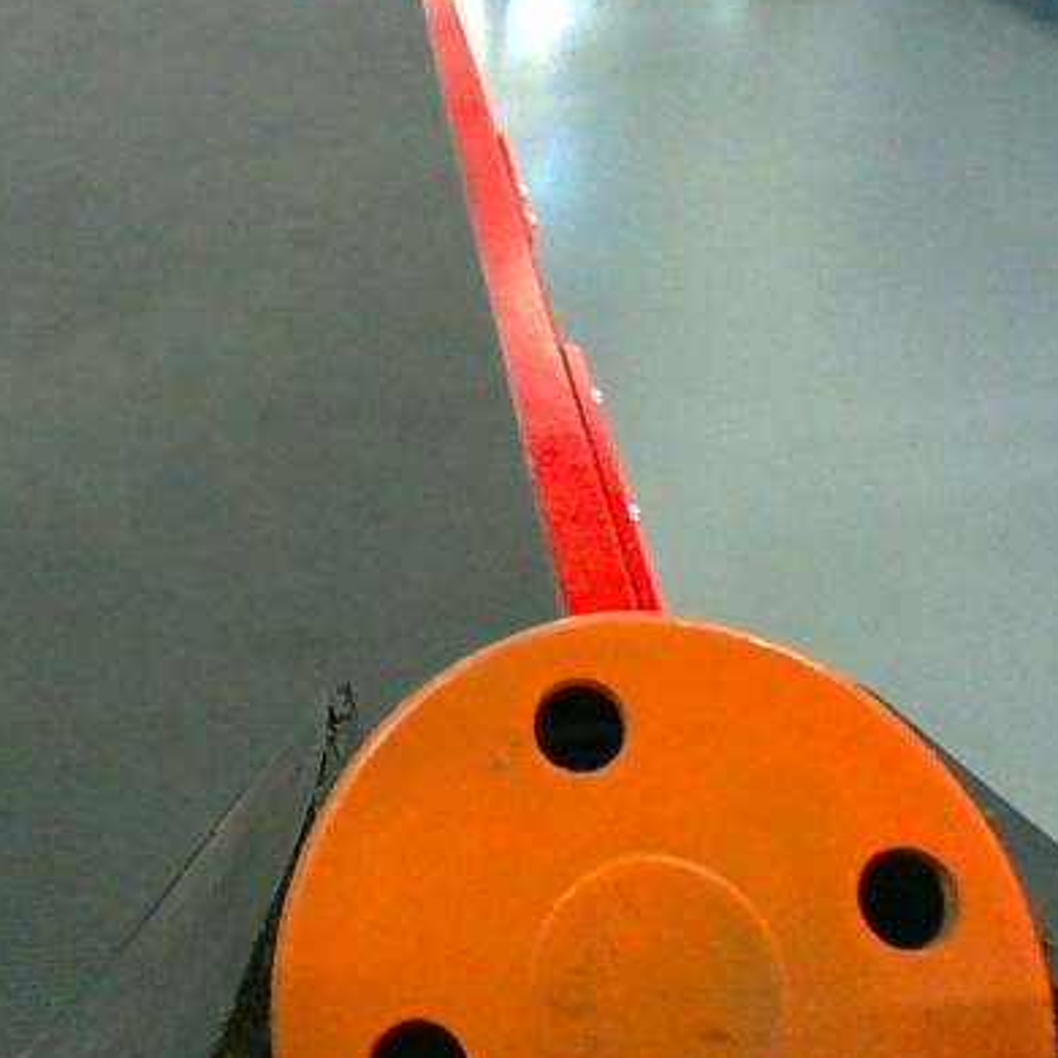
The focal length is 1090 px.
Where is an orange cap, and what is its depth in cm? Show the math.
Pixel: (644, 907)
Opposite edges: (288, 896), (1021, 896)
Size in pixels = 1021 - 288 = 733 px
True size ≈ 4.5 cm
Depth = focal length * true size / size in pixels = 1090 * 4.5 / 733 = 6.7 cm
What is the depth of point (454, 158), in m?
0.71
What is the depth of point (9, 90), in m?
0.81
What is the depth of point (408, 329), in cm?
55.6
